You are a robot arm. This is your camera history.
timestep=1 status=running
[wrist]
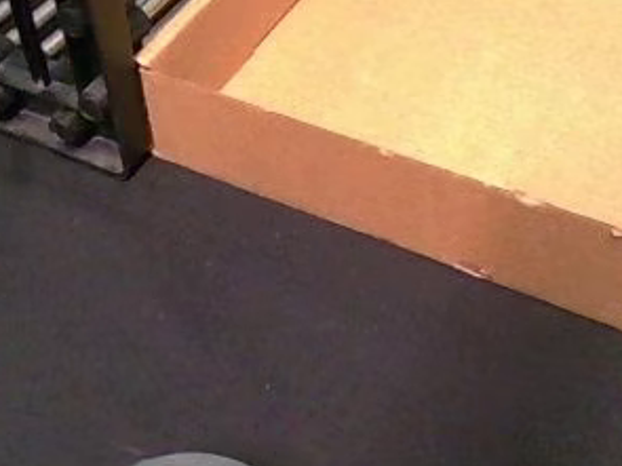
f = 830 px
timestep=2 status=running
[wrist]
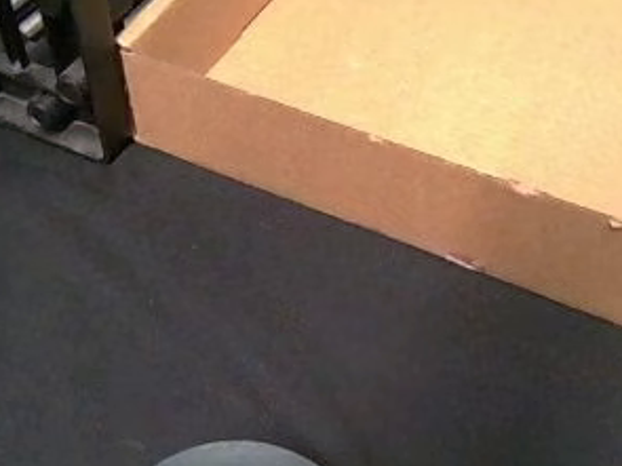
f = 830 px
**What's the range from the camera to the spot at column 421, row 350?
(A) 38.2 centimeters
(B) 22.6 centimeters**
B

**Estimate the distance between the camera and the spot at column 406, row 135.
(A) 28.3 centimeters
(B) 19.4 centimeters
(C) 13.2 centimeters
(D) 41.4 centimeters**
A

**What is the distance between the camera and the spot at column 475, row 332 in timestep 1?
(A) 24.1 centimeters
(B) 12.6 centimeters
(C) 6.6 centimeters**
A

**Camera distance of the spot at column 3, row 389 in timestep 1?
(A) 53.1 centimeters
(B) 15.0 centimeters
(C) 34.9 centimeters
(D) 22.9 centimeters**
D

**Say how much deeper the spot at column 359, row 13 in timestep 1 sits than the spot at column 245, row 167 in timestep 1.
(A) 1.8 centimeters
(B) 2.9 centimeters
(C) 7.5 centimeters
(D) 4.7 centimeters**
C

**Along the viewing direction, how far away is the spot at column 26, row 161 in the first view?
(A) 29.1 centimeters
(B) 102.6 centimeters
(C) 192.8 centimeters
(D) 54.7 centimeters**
A

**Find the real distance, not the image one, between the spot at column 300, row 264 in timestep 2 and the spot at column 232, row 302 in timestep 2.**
2.4 centimeters

